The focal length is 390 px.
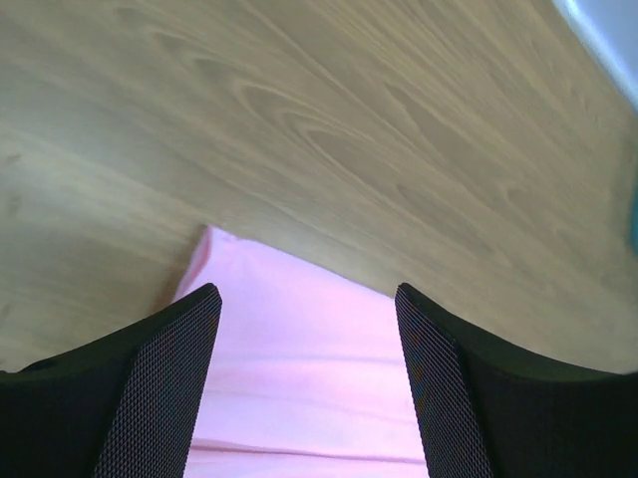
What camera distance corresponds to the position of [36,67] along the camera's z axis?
215 mm

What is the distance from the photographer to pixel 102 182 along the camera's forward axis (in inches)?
9.19

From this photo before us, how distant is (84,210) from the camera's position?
22.9cm

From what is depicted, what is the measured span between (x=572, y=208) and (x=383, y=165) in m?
0.312

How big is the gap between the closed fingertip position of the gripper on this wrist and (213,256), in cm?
13.8

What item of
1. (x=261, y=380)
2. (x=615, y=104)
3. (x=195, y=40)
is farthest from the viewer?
(x=615, y=104)

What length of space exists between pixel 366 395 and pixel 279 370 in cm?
8.9

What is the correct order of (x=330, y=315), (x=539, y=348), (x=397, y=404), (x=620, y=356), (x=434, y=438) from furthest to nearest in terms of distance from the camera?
1. (x=620, y=356)
2. (x=539, y=348)
3. (x=397, y=404)
4. (x=330, y=315)
5. (x=434, y=438)

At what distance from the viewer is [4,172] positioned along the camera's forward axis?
210 mm

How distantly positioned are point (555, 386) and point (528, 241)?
45.5cm

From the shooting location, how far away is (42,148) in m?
0.218

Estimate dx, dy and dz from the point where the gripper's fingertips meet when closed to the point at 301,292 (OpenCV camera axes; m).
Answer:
(-0.010, 0.021, 0.155)

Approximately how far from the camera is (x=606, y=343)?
559 mm

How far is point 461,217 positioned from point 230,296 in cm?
24.3

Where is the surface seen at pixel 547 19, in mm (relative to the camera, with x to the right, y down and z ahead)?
(263, -263, 449)

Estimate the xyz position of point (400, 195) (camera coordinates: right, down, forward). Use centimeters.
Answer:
(7.0, -4.4, 35.0)

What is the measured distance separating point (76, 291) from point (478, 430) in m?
0.235

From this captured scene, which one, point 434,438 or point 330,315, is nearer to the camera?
point 434,438

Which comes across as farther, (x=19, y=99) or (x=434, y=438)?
(x=19, y=99)

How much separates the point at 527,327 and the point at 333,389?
27.2 centimetres

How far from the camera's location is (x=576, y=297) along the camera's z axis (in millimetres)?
511

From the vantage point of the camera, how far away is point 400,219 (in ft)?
1.152

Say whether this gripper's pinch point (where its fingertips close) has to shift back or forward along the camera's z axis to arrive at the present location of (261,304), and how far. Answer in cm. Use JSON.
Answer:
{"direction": "forward", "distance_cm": 13.9}

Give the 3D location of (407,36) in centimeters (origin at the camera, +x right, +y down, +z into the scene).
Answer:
(7.6, -18.6, 34.6)

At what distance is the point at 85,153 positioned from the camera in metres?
0.228

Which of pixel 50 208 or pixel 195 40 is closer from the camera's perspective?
pixel 50 208

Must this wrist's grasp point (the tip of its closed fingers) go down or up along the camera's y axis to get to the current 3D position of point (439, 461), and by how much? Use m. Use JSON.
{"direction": "down", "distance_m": 0.040}
